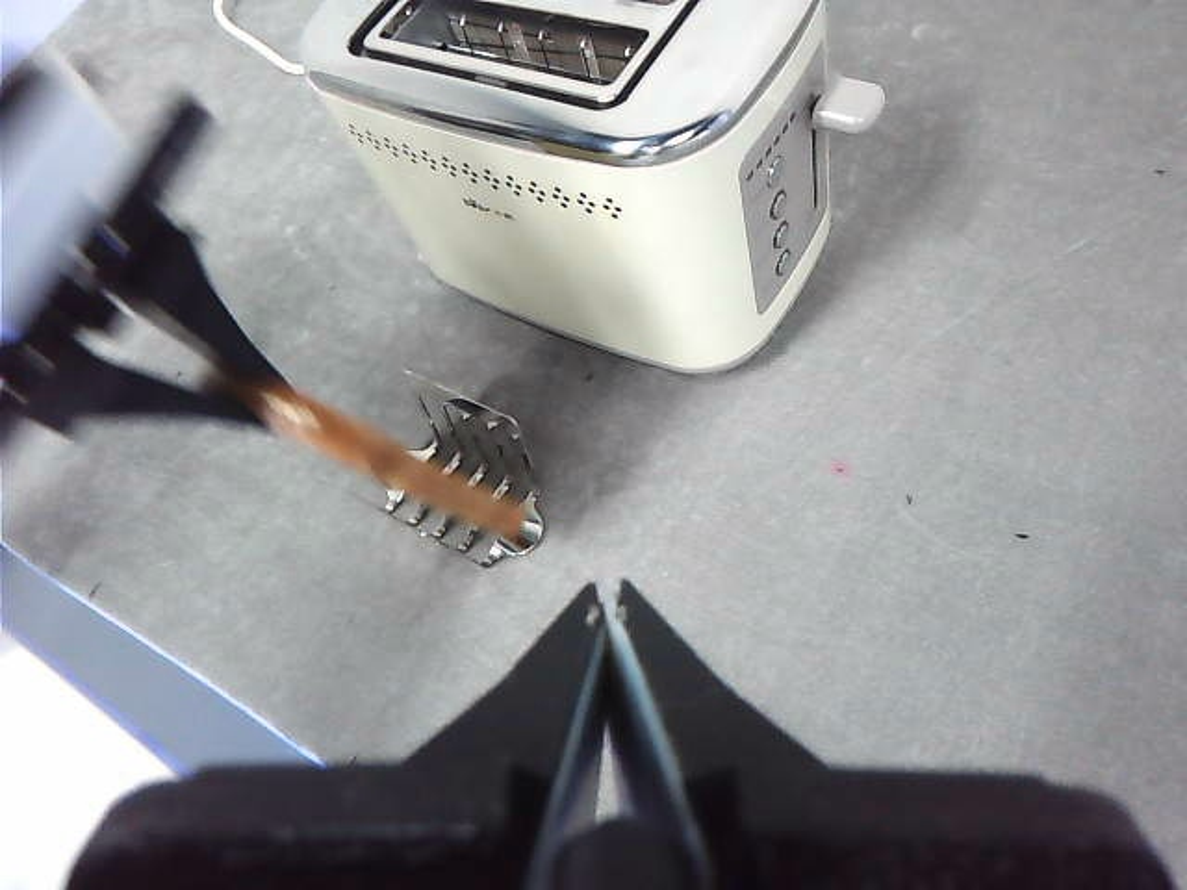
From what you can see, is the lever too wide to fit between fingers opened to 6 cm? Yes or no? No.
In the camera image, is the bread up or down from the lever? Down.
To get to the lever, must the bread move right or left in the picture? Right.
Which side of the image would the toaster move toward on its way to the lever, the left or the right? Right.
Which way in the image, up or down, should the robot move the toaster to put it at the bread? Down.
